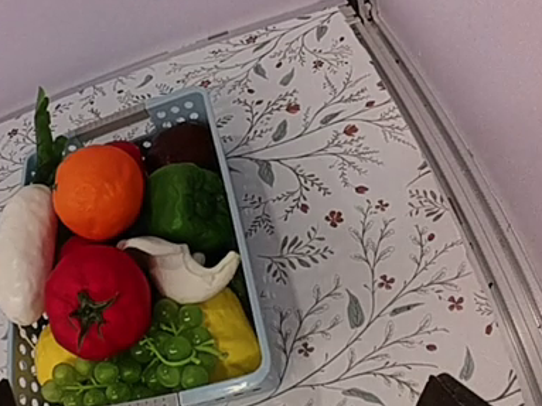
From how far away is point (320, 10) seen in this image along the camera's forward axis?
24.70 inches

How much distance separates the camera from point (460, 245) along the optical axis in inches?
15.81

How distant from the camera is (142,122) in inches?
18.50

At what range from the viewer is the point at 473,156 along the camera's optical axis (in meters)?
0.455

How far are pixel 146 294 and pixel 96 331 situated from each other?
4.3 centimetres

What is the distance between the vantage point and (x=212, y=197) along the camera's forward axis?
0.385 metres

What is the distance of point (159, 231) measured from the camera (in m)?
0.356

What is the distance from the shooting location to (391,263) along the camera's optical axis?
40.8cm

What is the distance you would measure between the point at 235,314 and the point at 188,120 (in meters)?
0.207

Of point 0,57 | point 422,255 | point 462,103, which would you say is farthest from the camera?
point 0,57

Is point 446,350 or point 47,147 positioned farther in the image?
point 47,147

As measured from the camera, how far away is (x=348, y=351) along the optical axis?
1.228 ft

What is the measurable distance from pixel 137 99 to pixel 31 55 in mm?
181

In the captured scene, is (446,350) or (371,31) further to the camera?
(371,31)

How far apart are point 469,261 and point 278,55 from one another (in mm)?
341

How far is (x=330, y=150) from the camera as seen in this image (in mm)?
487

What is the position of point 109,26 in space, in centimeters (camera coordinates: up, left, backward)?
(24.1, 21.8, -60.1)

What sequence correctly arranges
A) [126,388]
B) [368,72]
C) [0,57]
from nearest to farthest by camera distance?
[126,388]
[368,72]
[0,57]

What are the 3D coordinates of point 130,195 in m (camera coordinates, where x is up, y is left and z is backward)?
(0.005, 0.105, -0.351)

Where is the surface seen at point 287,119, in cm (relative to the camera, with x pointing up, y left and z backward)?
(9.1, -1.9, -52.1)

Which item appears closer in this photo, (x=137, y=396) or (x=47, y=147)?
(x=137, y=396)

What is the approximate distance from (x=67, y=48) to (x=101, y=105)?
10.3 cm

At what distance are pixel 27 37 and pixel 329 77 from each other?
41.2 cm
